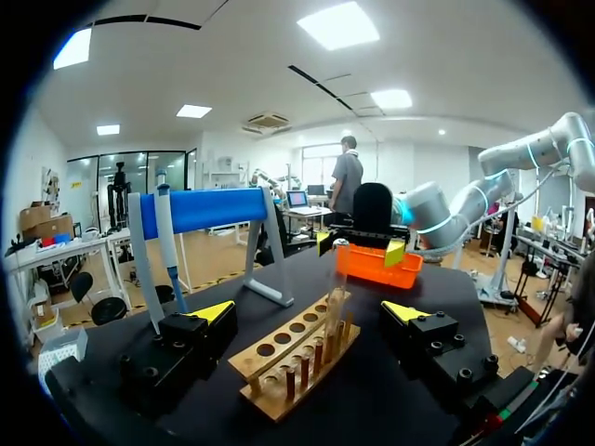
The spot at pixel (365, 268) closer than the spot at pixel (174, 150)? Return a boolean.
true
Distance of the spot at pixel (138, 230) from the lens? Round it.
~20 centimeters
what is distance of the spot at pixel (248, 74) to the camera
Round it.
~192 centimeters
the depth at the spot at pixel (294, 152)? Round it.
~630 centimeters
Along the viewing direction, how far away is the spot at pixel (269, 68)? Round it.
~182 centimeters
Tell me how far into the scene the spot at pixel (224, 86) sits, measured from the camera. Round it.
~215 centimeters
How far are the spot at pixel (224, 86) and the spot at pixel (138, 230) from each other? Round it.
~308 centimeters
